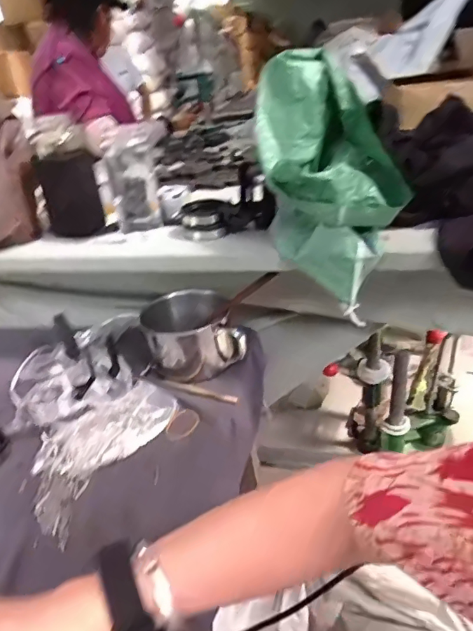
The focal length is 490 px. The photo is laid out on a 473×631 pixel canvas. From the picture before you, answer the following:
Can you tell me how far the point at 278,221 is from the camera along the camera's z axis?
660 mm

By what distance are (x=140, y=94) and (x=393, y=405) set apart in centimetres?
172.4

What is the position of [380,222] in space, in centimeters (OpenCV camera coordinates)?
(16.8, -10.8, 57.0)

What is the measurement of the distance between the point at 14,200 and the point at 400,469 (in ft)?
2.214

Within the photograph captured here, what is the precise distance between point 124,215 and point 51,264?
136 mm

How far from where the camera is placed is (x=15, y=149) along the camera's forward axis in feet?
2.448

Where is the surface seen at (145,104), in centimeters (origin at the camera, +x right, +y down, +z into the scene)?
(-42.1, -97.5, 225.6)

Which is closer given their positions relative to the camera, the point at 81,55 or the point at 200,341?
the point at 200,341

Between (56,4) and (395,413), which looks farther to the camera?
(56,4)

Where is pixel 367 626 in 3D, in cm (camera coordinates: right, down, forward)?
(17.5, 41.7, 65.6)

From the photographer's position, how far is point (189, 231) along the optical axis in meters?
0.713

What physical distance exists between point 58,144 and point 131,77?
1559 millimetres

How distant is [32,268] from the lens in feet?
2.550

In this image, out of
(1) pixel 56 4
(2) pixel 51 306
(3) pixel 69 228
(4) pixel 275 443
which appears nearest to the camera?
(3) pixel 69 228

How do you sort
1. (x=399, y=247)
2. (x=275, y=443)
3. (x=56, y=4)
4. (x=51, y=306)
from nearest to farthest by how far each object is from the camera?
1. (x=399, y=247)
2. (x=51, y=306)
3. (x=275, y=443)
4. (x=56, y=4)

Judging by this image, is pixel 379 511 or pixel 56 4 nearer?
pixel 379 511

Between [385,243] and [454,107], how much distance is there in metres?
0.225

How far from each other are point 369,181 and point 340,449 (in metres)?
0.850

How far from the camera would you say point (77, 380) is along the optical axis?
27.10 inches

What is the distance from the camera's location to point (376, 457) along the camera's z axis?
1.149 ft

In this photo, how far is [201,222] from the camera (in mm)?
704

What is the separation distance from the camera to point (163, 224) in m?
0.762

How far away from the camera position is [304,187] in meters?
0.550
